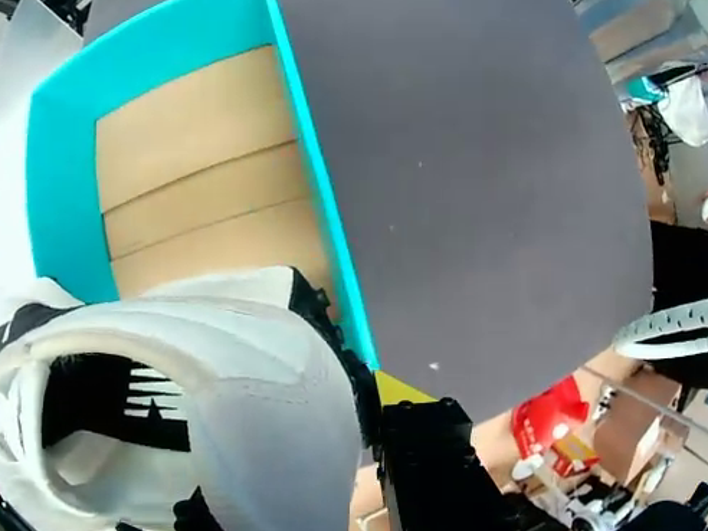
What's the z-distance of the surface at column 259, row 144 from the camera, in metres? 0.314 m
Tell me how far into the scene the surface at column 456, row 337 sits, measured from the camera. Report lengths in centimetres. 37.3 cm
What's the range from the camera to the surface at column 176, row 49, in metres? 0.237 m
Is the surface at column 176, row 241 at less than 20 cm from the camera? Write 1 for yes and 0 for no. 0
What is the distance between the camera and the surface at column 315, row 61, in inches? 12.4 in
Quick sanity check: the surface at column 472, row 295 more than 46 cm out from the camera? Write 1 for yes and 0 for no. 0
